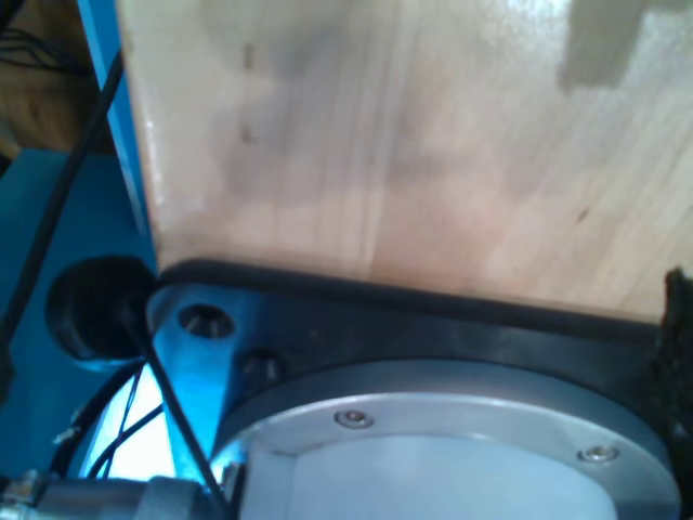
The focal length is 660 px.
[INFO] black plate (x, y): (433, 334)
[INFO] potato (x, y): not in the image
